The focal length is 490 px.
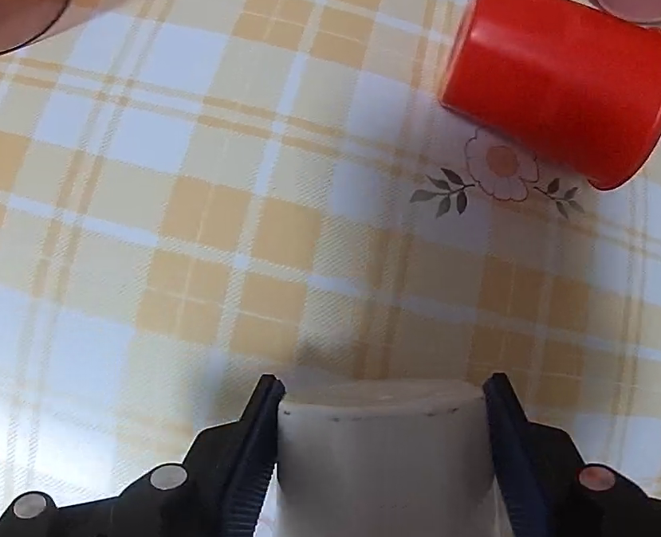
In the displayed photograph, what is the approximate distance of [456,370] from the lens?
0.15 m

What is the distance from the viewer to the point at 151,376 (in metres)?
0.14

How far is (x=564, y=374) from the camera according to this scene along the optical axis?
162mm

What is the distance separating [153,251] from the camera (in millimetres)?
144

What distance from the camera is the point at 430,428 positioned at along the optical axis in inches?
3.59

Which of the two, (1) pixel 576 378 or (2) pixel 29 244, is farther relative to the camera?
(1) pixel 576 378

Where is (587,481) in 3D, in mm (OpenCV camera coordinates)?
(42, 36, 68)

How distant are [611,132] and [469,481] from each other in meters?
0.11

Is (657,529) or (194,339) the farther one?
(194,339)

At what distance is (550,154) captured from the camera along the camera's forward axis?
0.493 ft

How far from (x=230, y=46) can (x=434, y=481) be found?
14.9 cm

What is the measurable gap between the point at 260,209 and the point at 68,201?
0.210 ft

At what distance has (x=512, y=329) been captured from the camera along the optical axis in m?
0.16

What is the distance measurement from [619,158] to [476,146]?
2.10 inches

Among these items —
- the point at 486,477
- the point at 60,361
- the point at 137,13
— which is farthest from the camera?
the point at 137,13

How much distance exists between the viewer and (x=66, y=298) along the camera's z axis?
0.14m

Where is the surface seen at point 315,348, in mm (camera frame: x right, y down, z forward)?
(-5, 24, 149)

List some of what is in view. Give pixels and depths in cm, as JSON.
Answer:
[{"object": "white cup", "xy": [385, 534], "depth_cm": 8.5}, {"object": "checked table", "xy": [226, 223], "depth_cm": 14.9}]
